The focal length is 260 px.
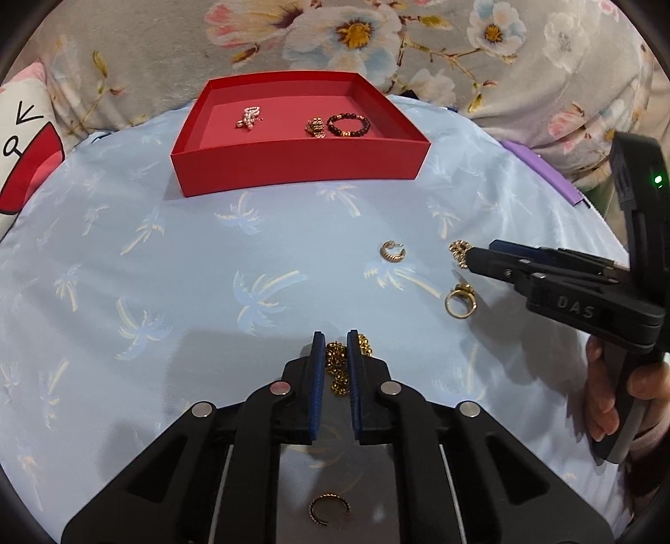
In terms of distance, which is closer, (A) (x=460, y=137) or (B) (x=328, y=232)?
(B) (x=328, y=232)

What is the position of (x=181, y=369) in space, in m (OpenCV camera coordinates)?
(-0.080, 0.051, 0.110)

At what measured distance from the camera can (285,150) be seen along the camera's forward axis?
7.71 inches

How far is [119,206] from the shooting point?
186 mm

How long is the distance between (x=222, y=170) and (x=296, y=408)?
0.648 ft

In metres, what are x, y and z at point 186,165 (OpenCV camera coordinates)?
(-0.125, -0.089, 0.177)

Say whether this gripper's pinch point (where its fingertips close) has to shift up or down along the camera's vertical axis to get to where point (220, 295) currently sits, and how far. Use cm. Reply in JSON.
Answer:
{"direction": "up", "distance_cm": 2.0}

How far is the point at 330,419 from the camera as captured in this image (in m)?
0.107

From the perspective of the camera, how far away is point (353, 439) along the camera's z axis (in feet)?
0.331

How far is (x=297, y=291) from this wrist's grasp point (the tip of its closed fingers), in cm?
4.0

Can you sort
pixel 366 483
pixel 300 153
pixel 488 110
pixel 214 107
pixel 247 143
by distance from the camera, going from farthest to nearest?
pixel 488 110
pixel 214 107
pixel 300 153
pixel 247 143
pixel 366 483

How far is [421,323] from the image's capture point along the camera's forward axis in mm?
148

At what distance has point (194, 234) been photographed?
174 mm

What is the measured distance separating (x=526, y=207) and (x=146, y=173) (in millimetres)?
497

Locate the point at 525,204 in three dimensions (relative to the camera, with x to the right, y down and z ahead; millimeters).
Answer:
(275, -97, 289)

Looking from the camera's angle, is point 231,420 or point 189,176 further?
point 189,176

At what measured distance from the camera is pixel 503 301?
16.7 cm

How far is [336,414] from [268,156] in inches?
7.64

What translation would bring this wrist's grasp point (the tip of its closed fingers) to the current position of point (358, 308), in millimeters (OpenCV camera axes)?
(14, -13, 20)

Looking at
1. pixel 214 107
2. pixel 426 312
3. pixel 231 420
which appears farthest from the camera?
pixel 214 107

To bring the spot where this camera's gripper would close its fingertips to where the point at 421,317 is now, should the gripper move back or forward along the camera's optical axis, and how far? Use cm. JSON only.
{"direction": "forward", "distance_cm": 2.0}

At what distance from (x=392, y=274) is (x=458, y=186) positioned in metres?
0.184

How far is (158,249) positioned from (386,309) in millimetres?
169

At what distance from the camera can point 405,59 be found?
374 millimetres

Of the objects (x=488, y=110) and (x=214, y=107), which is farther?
(x=488, y=110)

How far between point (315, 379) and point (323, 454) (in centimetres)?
4.8

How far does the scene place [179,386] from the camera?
0.104m
